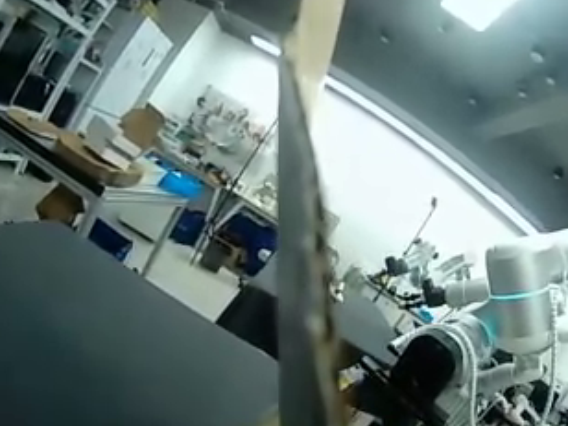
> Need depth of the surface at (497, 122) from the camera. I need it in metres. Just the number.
3.58
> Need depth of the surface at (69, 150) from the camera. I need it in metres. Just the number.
1.27
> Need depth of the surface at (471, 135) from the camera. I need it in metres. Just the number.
4.32
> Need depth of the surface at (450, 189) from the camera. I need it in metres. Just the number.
4.82
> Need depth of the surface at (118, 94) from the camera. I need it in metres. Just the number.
3.64
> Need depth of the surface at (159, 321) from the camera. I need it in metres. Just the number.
0.60
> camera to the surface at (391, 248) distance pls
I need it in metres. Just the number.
4.76
